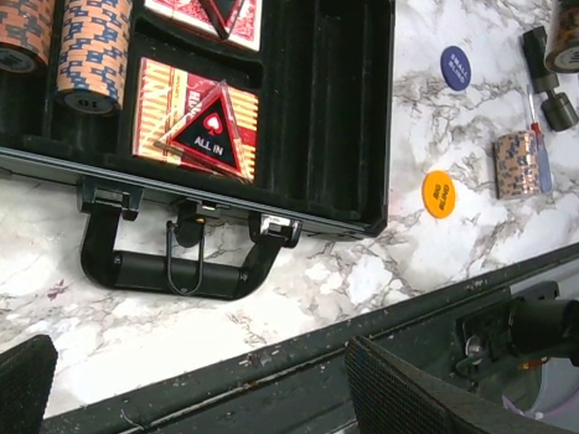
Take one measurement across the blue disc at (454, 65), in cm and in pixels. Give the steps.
Real size ≈ 4.6 cm
Opposite edges: (449, 48), (463, 89)
Size in the image = sqrt((463 - 449)^2 + (89 - 48)^2) = 43 px
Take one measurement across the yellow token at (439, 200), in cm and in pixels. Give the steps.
Real size ≈ 4.8 cm
Opposite edges: (439, 171), (439, 217)
Size in the image = 217 - 171 = 46 px
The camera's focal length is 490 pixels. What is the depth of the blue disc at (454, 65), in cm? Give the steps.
Depth = focal length * real size / size in the image = 490 * 4.6 / 43 = 52.4 cm
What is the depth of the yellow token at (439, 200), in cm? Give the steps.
Depth = focal length * real size / size in the image = 490 * 4.8 / 46 = 51.1 cm
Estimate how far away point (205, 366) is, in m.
0.360
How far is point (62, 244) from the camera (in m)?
0.309
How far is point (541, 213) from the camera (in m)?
0.600
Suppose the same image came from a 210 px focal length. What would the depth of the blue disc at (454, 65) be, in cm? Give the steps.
Depth = focal length * real size / size in the image = 210 * 4.6 / 43 = 22.5 cm
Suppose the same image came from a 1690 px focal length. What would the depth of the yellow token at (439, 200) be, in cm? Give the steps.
Depth = focal length * real size / size in the image = 1690 * 4.8 / 46 = 176.3 cm
